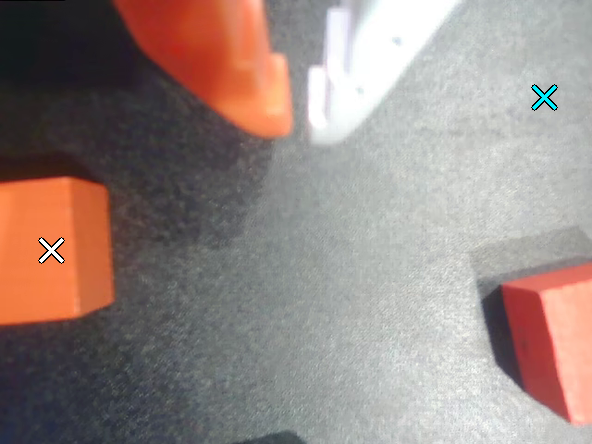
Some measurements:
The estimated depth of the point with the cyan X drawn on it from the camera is 15.8 cm.
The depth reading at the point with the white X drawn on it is 12.6 cm.
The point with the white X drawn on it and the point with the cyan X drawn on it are 12.7 cm apart.
